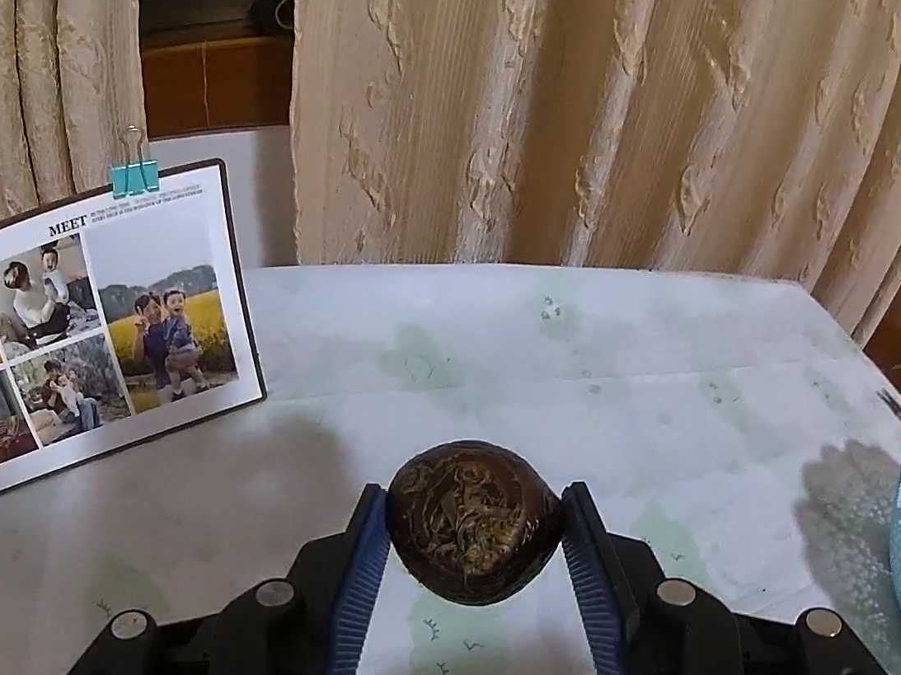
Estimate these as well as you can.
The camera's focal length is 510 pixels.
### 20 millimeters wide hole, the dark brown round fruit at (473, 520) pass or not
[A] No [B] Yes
A

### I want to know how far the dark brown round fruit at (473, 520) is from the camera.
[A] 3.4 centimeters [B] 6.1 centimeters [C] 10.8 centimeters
C

